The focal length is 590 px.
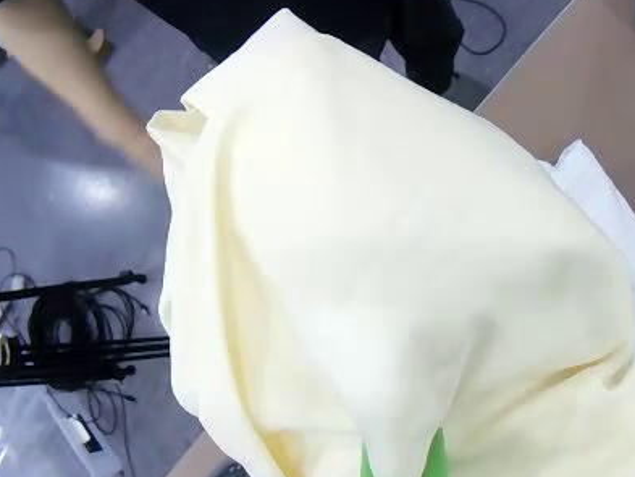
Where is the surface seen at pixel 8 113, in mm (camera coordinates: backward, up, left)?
(-2193, 537, 1298)

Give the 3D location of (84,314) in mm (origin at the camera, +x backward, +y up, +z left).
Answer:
(-1876, -243, 795)

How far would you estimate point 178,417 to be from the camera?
169.8 centimetres

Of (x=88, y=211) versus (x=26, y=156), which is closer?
(x=88, y=211)

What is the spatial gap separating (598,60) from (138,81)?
1675 millimetres

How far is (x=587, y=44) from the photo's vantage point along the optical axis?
499mm

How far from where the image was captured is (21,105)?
7.074 feet

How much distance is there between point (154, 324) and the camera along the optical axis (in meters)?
1.755

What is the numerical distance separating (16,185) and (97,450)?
1.076m

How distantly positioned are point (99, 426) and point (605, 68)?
6.110ft

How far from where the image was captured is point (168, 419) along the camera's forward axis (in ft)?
5.625

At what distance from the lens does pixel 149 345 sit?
59.28 inches

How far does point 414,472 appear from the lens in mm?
119

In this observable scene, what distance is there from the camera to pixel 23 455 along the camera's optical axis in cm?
194.3

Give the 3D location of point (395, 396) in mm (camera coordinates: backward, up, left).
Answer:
(-123, -34, -17)

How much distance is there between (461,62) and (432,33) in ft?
2.141

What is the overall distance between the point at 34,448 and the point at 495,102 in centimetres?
208.4

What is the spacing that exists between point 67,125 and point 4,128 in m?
0.436

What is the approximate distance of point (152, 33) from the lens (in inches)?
73.91
